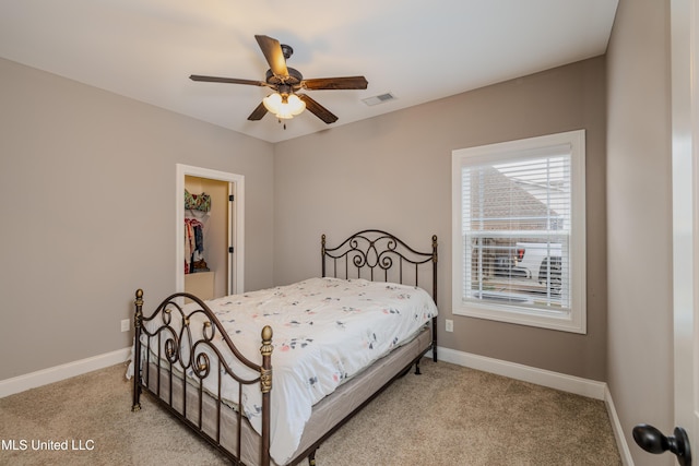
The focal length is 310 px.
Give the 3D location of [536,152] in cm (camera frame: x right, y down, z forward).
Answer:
(162, -70, 269)

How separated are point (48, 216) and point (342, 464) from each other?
3.09 meters

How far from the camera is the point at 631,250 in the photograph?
5.24ft

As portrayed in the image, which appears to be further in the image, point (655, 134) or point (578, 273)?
point (578, 273)

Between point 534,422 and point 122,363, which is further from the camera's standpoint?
point 122,363

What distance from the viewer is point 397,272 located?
3.52m

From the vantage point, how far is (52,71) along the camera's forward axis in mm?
2693

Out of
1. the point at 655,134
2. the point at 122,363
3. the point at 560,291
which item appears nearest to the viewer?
the point at 655,134

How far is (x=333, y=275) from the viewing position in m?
4.06

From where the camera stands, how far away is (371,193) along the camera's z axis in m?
3.70

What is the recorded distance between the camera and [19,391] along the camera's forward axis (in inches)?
98.5

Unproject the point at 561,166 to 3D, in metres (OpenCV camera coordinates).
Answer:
(1.76, -0.55, 2.58)

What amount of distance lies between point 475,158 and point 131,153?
346 cm

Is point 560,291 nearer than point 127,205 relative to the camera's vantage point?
Yes

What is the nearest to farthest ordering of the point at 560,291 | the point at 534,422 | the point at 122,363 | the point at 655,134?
the point at 655,134, the point at 534,422, the point at 560,291, the point at 122,363

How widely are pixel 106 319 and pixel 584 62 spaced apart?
4.81 metres

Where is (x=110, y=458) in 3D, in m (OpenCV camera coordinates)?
(-1.37, 1.30, 1.79)

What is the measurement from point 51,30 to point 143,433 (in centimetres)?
281

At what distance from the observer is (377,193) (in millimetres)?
3654

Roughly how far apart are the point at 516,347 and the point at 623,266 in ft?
4.19

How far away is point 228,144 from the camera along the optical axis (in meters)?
4.08

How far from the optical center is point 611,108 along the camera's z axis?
2166 millimetres

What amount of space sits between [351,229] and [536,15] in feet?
8.55
